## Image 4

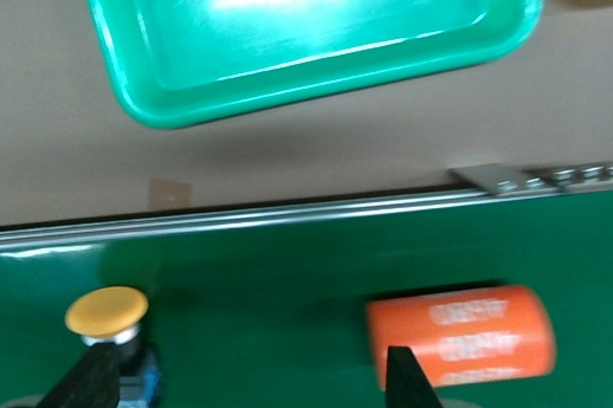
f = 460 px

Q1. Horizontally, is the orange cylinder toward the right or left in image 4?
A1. right

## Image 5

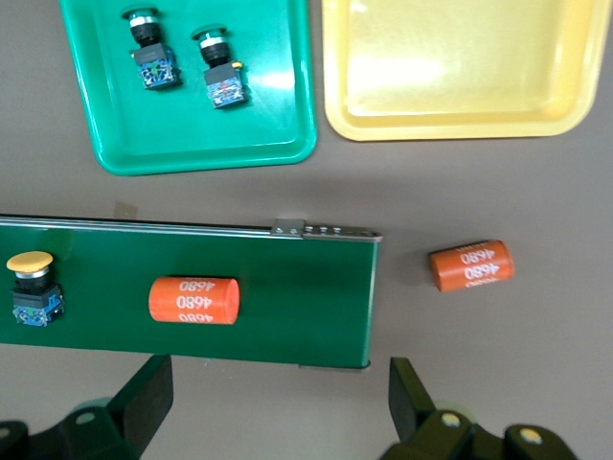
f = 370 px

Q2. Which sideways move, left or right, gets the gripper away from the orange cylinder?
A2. right

